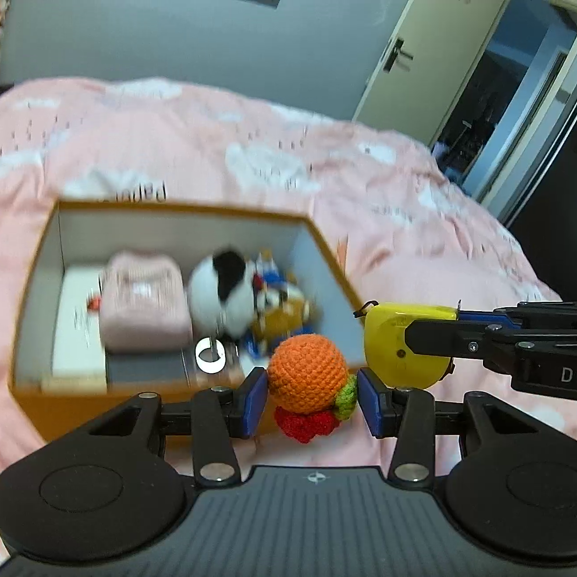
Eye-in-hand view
Query: What does the orange crochet fruit measure across in inches?
Result: Probably around 1.4 inches.
Query: Between the orange crochet fruit and the box, which is at greater depth?
Result: My answer is the box.
